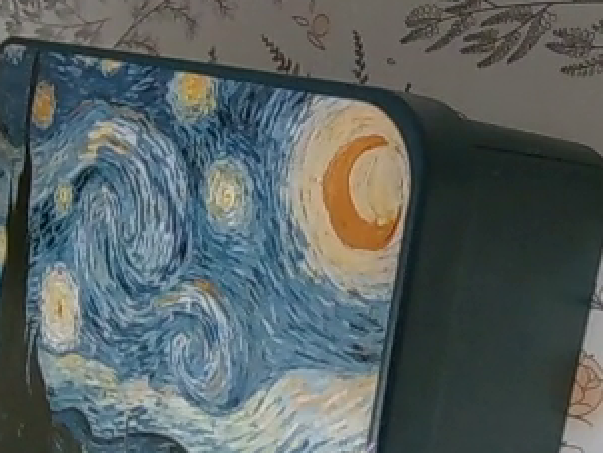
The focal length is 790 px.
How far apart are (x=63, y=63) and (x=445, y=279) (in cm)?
12.8

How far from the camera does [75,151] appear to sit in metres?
0.209

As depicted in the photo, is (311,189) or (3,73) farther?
(3,73)

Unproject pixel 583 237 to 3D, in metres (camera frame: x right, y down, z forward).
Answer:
(0.064, 0.003, 0.170)

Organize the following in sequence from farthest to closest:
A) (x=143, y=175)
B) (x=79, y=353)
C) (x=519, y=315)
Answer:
(x=79, y=353), (x=143, y=175), (x=519, y=315)

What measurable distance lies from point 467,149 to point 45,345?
0.138 meters

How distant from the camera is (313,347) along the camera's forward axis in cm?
14.4

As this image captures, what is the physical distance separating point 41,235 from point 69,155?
2.6 centimetres

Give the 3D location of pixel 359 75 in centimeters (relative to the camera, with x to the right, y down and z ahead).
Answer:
(1.8, -4.6, 23.9)

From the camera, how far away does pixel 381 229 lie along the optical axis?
13.2 centimetres

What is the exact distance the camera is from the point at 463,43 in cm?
21.1

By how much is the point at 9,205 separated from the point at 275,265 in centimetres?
11.8

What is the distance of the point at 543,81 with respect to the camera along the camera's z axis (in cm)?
19.2

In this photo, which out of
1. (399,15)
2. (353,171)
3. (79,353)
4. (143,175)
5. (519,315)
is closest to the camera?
(353,171)

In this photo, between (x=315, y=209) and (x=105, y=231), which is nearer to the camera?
(x=315, y=209)

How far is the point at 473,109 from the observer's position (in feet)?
0.683

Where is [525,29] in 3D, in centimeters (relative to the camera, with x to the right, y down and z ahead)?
(5.8, -5.1, 19.6)

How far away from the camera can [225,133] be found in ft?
0.533

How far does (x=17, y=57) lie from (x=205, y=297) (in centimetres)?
11.0

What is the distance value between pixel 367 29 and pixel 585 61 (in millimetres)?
75

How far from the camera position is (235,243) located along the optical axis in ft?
0.526

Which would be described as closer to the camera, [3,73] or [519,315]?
[519,315]

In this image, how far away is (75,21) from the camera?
368 millimetres
